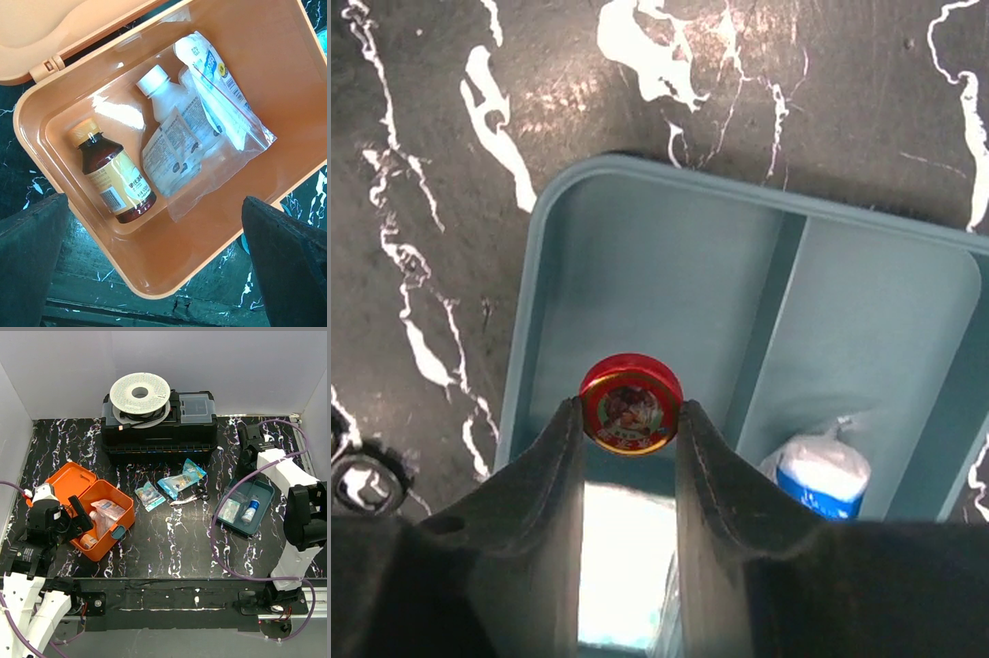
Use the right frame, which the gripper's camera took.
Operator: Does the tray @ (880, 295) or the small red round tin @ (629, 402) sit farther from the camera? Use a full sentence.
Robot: Checking the tray @ (880, 295) against the small red round tin @ (629, 402), the farther from the camera turns out to be the tray.
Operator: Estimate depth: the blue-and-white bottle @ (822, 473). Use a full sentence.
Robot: The z-distance from the camera to the blue-and-white bottle @ (822, 473) is 0.199 m.
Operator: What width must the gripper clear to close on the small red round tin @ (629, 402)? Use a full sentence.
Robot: The real-world width of the small red round tin @ (629, 402) is close to 0.024 m.
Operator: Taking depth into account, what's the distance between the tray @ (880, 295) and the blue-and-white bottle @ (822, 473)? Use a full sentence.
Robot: A string stretched from the tray @ (880, 295) to the blue-and-white bottle @ (822, 473) would measure 0.064 m.
